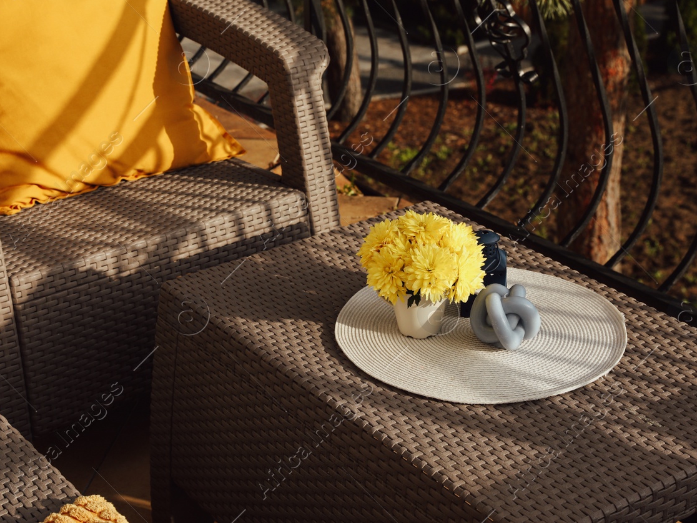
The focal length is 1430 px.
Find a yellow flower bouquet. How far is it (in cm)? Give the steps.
Pixel: (423, 259)
Edge pixels: (358, 253), (483, 265)
Size in the image = √((483 − 358)² + (265 − 253)²) = 126 px
Real size ≈ 15.7 cm
Depth = focal length × real size ÷ size in the image = 1430 × 15.7 ÷ 126 = 178.2 cm
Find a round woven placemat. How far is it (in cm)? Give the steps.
Pixel: (481, 364)
Edge pixels: (345, 352), (624, 340)
Size in the image = √((624 − 345)² + (352 − 340)²) = 279 px
Real size ≈ 35.5 cm
Depth = focal length × real size ÷ size in the image = 1430 × 35.5 ÷ 279 = 182.0 cm
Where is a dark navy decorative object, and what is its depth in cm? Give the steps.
Pixel: (488, 265)
Edge pixels: (468, 316), (496, 233)
Size in the image = √((496 − 468)² + (316 − 233)²) = 88 px
Real size ≈ 11.7 cm
Depth = focal length × real size ÷ size in the image = 1430 × 11.7 ÷ 88 = 190.1 cm
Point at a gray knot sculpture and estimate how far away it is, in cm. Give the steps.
Pixel: (503, 316)
Edge pixels: (473, 305), (538, 329)
Size in the image = √((538 − 473)² + (329 − 305)²) = 69 px
Real size ≈ 8.8 cm
Depth = focal length × real size ÷ size in the image = 1430 × 8.8 ÷ 69 = 182.4 cm
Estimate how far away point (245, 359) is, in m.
1.837
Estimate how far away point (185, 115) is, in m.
2.429
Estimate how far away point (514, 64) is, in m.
2.421
